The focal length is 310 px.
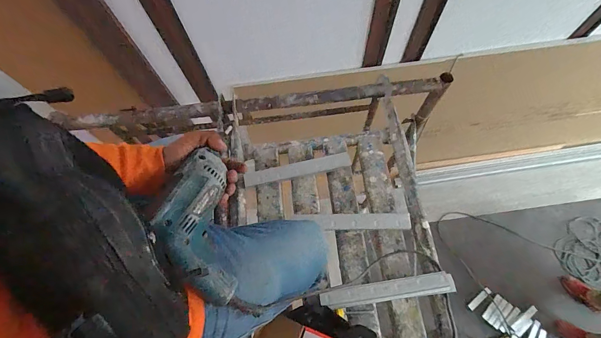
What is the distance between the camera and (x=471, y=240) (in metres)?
2.27

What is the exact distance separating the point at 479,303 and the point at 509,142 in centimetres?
115.8

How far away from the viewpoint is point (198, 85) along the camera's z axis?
1.60 meters

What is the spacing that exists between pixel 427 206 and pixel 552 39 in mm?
1286

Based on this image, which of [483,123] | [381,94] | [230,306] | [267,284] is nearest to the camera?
[230,306]

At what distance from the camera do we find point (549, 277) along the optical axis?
6.987 feet

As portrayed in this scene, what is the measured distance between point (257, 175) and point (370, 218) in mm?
303

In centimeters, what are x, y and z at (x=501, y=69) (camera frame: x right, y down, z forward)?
(108.9, -54.0, 166.2)

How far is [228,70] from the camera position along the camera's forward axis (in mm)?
1502

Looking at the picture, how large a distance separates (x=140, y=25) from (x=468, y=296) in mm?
2465

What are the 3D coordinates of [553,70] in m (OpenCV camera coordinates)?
(1.398, -0.541, 1.696)

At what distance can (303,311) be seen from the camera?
23.94 inches

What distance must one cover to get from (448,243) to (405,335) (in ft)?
6.04

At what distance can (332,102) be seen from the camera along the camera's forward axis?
0.93 metres

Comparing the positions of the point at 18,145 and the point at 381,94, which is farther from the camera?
the point at 381,94

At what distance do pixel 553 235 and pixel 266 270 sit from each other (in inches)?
101.62

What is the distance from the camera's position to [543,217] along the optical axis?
7.508ft

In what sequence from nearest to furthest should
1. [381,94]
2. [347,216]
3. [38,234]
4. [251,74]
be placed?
1. [38,234]
2. [347,216]
3. [381,94]
4. [251,74]

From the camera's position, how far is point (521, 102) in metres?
1.88

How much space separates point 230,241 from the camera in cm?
51.7

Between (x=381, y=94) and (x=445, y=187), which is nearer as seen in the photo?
(x=381, y=94)

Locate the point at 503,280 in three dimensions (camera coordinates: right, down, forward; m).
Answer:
(1.409, 0.772, 2.135)

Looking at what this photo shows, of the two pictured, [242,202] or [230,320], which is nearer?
[230,320]
